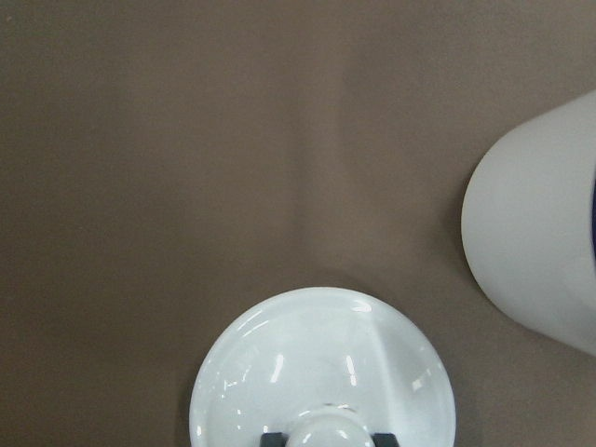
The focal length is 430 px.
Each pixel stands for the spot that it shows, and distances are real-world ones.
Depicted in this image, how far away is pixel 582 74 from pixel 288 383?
183 mm

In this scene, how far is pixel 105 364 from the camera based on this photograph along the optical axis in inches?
7.31

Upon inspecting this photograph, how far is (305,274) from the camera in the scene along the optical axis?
0.188m

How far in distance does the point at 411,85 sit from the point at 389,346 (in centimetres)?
11.1

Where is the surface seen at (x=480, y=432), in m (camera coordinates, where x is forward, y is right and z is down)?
(0.190, 0.080, 0.091)

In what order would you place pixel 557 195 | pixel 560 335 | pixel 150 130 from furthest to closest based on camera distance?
pixel 150 130 > pixel 560 335 > pixel 557 195

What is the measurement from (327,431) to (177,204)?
0.108 metres

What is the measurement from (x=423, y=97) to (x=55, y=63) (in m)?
0.159

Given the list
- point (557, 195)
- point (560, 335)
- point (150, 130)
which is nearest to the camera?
point (557, 195)

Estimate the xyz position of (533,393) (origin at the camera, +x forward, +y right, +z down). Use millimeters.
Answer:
(190, 103, 74)

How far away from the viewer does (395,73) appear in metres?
0.188

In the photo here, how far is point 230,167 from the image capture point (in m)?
0.187

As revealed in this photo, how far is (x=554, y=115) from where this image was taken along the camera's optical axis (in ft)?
0.514

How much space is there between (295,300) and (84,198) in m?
0.100

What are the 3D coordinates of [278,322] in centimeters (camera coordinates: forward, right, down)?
(17.1, -0.8, 3.8)

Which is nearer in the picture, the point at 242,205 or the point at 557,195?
the point at 557,195

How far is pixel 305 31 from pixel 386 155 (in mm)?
64

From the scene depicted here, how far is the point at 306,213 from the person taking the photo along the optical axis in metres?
0.188

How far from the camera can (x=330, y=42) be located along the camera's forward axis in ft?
0.615

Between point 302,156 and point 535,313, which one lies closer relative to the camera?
point 535,313

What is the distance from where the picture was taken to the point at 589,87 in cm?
19.0

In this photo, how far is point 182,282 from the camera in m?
0.186

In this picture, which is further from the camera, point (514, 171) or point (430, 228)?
point (430, 228)
